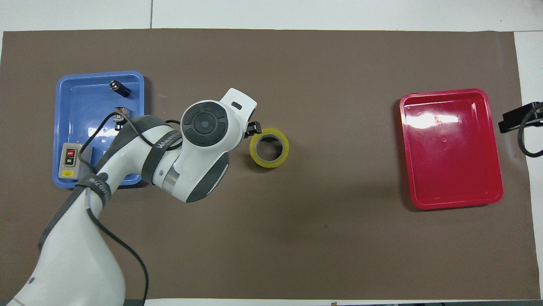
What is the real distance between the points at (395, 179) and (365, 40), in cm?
42.8
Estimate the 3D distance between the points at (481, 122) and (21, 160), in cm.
135.1
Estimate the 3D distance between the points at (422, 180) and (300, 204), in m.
0.36
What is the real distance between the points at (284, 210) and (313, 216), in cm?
8.5
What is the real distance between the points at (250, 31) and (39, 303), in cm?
81.1
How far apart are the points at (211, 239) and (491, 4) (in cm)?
112.6
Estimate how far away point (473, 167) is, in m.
0.84
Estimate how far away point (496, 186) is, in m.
0.82
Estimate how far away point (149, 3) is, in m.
0.91
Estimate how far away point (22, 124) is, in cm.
87.7
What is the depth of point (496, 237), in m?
0.83
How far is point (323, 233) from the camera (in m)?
0.84
